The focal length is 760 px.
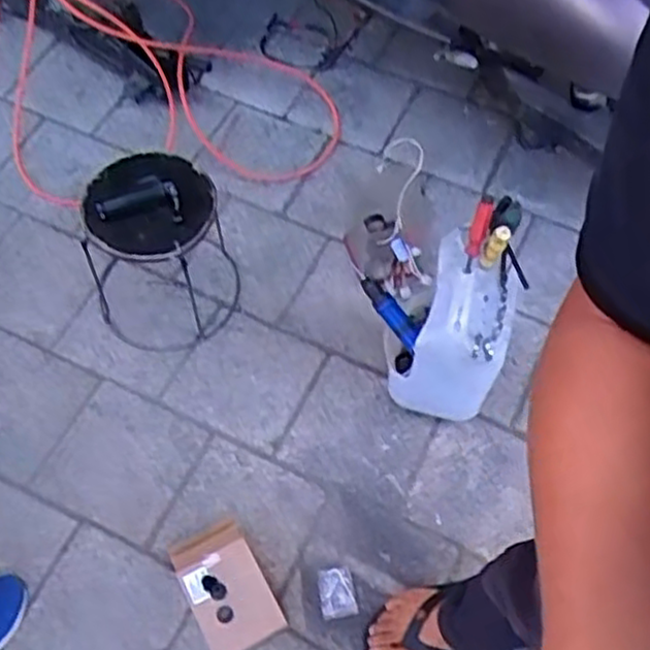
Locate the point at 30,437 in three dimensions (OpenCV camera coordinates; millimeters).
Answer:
(-532, 204, 1375)

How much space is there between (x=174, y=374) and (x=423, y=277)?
1.632 ft

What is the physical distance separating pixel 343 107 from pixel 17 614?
121.4cm

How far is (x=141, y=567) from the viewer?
4.201 feet

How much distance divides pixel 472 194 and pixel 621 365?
54.19 inches

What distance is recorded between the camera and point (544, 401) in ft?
1.269

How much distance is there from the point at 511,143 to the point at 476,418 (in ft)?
2.168

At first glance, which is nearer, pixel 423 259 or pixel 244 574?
pixel 244 574

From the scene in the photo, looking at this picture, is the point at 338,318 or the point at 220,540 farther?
the point at 338,318

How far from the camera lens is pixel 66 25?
1504 millimetres

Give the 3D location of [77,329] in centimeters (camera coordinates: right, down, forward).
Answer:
(-46.7, 0.9, 144.5)

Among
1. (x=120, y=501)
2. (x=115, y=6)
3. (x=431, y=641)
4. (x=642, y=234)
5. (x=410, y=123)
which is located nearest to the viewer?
(x=642, y=234)

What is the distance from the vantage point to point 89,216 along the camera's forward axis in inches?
48.58

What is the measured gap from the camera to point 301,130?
167.0cm

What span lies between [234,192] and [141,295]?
0.952 feet

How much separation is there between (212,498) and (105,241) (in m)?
0.478

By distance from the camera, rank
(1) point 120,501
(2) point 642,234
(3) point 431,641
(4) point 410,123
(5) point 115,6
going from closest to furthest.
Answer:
(2) point 642,234, (3) point 431,641, (1) point 120,501, (5) point 115,6, (4) point 410,123

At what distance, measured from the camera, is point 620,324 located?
1.237ft

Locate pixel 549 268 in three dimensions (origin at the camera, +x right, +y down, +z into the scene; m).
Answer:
(0.455, -0.114, 1.556)

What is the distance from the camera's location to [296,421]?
1.414 m

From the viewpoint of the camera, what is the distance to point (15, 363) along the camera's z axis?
1.415 meters

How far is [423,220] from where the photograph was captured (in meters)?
1.480

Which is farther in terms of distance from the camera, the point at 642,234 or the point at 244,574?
the point at 244,574
